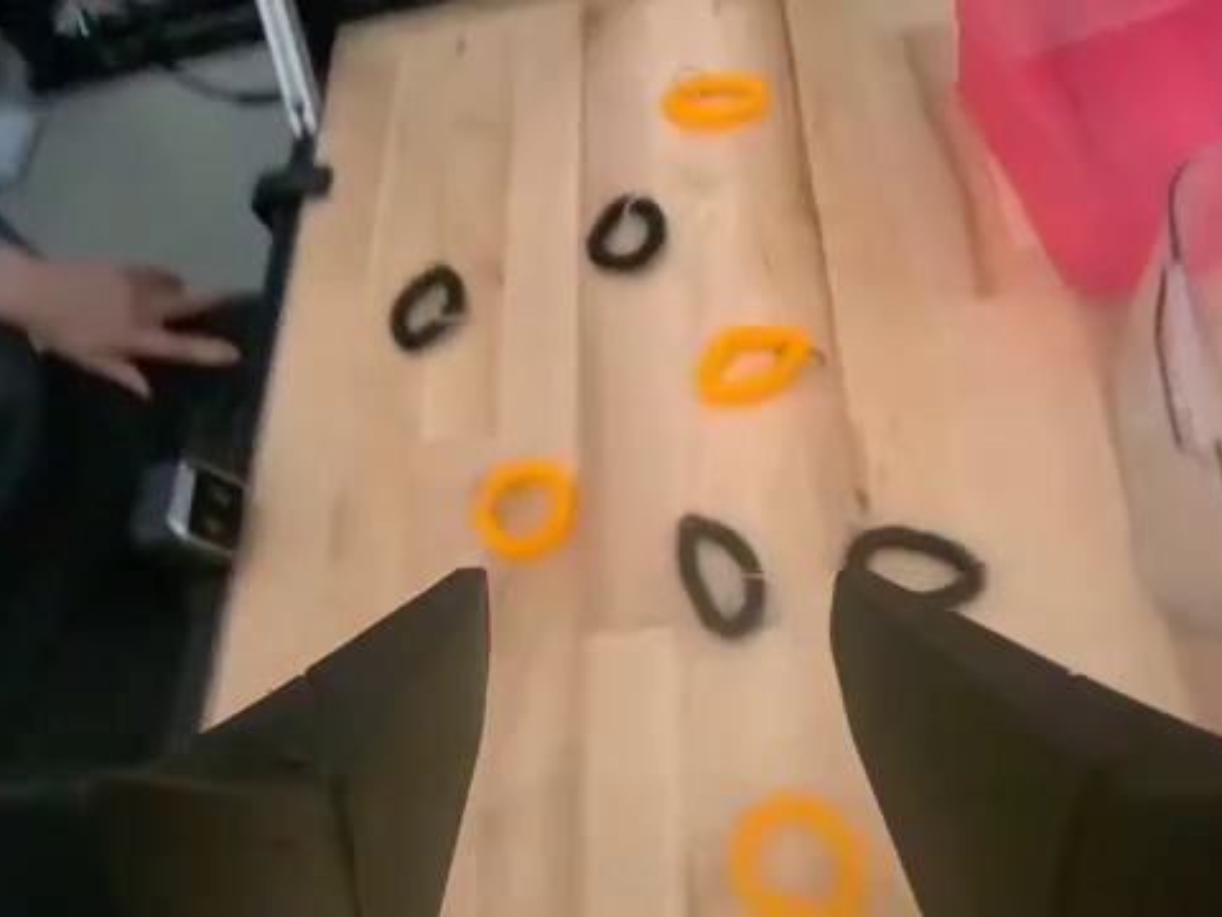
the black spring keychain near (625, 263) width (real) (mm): 45
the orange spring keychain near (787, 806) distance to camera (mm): 342
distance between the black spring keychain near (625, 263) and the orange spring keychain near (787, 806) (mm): 296
